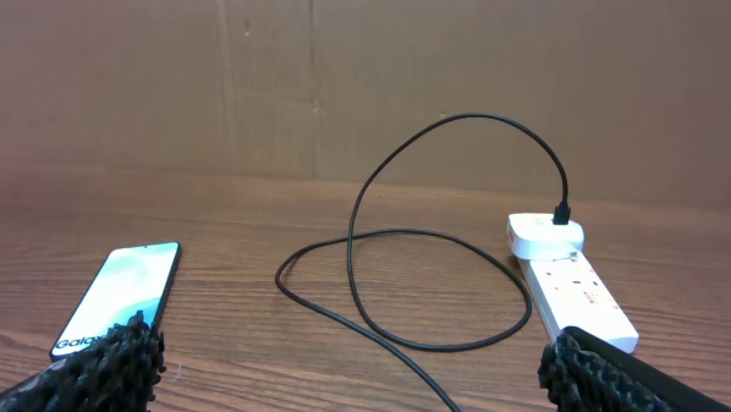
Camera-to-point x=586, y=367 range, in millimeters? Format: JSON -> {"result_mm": 83}
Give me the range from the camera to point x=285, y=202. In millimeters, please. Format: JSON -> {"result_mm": 572}
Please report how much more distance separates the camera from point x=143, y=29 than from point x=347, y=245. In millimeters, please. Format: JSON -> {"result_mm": 151}
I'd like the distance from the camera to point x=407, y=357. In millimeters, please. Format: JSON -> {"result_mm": 301}
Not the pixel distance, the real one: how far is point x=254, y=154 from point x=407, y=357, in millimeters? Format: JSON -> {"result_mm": 456}
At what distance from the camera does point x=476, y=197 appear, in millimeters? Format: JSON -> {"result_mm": 588}
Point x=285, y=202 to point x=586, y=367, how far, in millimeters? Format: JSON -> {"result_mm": 516}
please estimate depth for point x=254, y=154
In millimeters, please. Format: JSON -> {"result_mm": 651}
